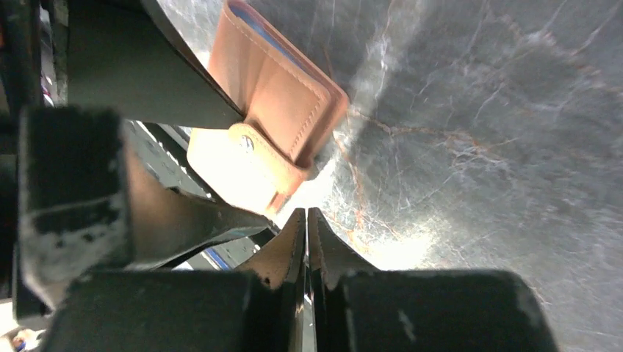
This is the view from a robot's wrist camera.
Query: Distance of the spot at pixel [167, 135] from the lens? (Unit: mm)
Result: ~262 mm.
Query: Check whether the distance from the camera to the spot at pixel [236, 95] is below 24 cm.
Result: Yes.
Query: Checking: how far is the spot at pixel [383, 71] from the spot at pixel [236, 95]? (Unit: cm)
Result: ~7.4 cm.
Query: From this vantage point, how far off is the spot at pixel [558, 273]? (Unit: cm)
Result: ~11.8 cm.
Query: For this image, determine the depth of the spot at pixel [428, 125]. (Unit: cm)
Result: ~12.6 cm.
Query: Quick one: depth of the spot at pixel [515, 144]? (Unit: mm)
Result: ~110 mm.
